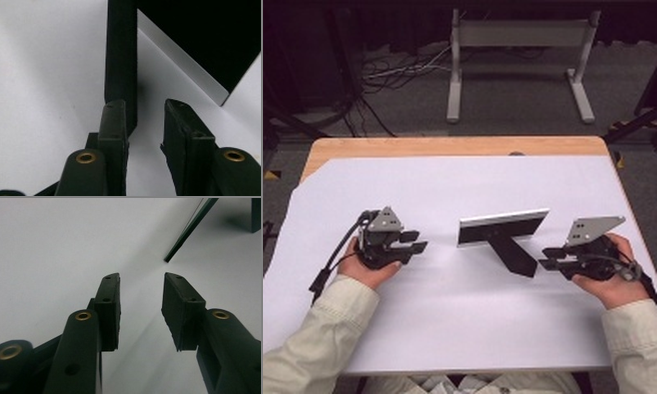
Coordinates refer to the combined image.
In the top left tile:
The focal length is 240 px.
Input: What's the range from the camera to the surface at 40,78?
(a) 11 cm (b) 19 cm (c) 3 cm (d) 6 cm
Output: b
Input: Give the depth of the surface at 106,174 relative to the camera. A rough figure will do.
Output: 7 cm.
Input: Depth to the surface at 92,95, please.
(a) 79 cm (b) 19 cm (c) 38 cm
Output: b
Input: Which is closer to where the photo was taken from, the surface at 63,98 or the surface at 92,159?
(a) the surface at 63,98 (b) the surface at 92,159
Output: b
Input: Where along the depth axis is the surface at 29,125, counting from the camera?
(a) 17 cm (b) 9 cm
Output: a
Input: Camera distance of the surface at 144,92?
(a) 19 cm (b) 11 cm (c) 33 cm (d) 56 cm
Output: a
